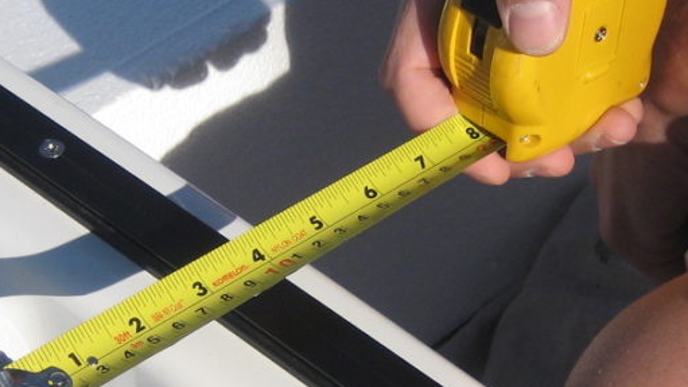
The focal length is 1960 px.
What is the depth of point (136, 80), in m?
1.01
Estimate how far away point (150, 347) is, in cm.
67.3
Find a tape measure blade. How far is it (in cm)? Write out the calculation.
Position in the image: (253, 260)
Edge pixels: (14, 368), (482, 131)
Apparent span = sqrt((482 - 14)^2 + (368 - 131)^2) = 525 px
Physical span: about 18.6 cm
Distance from the camera = focal length * physical span / apparent span = 1960 * 18.6 / 525 = 69.4 cm
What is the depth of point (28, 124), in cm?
75.3
